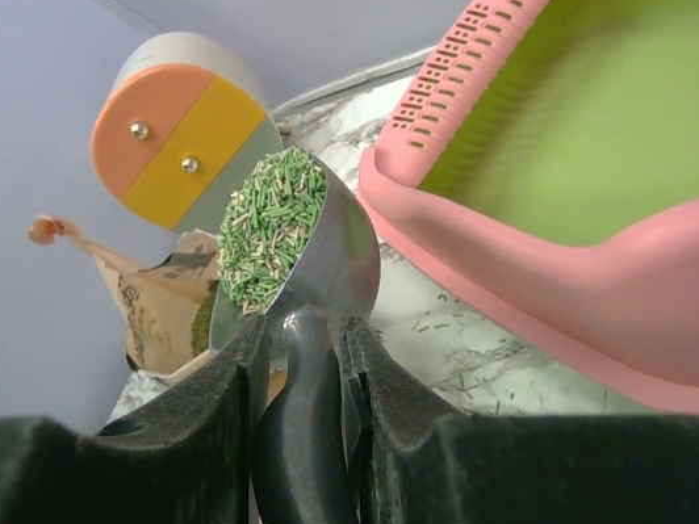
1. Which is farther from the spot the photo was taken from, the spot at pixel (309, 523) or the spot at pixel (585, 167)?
the spot at pixel (585, 167)
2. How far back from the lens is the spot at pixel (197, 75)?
607 mm
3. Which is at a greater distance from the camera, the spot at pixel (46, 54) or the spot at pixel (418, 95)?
the spot at pixel (46, 54)
